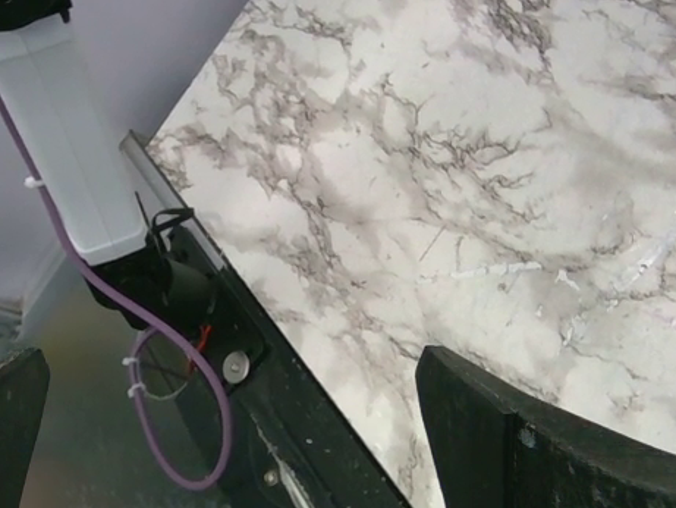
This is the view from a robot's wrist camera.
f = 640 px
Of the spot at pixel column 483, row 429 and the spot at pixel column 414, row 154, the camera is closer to the spot at pixel column 483, row 429.
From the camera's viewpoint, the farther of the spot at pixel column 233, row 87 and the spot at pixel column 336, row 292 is the spot at pixel column 233, row 87.
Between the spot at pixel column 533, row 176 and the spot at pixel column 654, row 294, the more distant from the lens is the spot at pixel column 533, row 176.
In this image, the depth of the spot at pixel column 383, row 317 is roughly four hundred eighty-seven millimetres.
